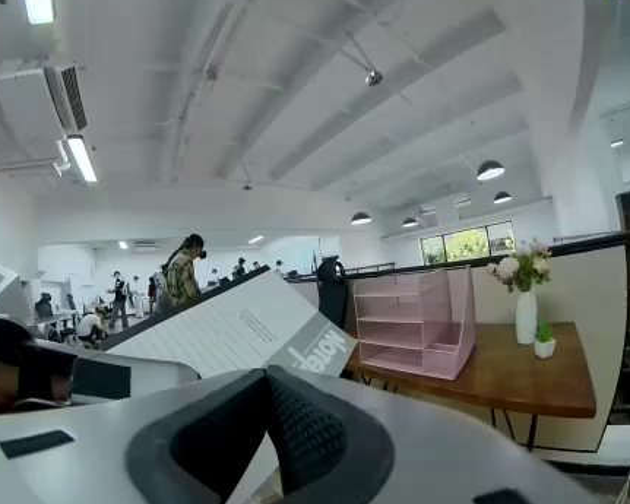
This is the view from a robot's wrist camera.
Point to a notebook.
(241, 325)
